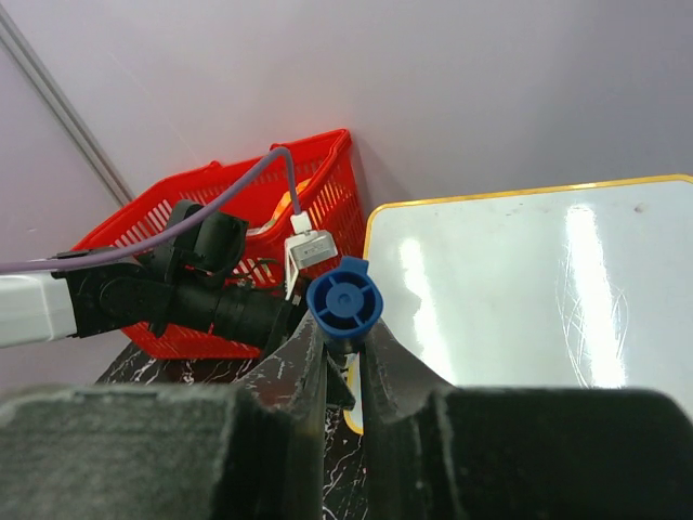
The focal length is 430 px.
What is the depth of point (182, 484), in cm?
3.0
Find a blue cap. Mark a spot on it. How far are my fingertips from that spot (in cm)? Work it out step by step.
Where the fingertips would meet: at (345, 320), depth ≈ 14.9 cm
Blue cap: at (344, 300), depth ≈ 9.5 cm
Ahead = object depth − fingertip depth = 9.5 − 14.9 = -5.4 cm
Right of the fingertips ≈ 0.0 cm
Down from the fingertips ≈ -1.1 cm
Total distance = √(ahead² + right² + down²) = √((-5.4)² + 0.0² + (-1.1)²) = 5.5 cm
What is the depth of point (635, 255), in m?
0.394
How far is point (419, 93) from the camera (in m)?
0.634
